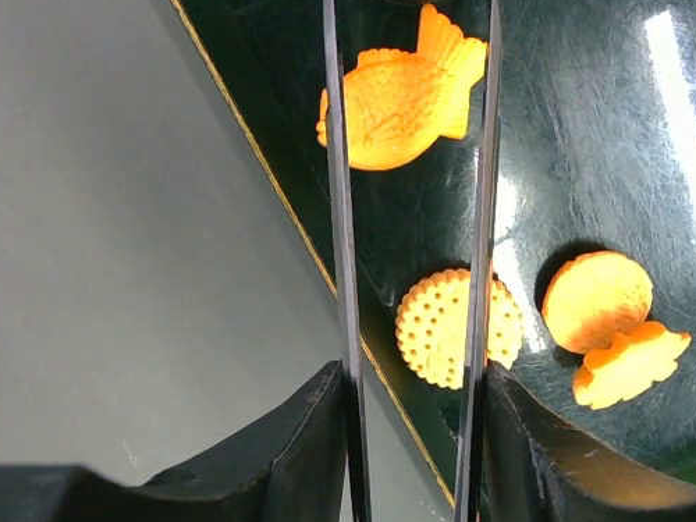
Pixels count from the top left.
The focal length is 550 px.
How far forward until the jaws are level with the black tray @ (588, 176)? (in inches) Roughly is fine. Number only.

3

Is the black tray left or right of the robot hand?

right

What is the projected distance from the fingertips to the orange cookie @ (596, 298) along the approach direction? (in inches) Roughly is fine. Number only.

2

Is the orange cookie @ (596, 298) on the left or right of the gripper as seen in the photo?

right

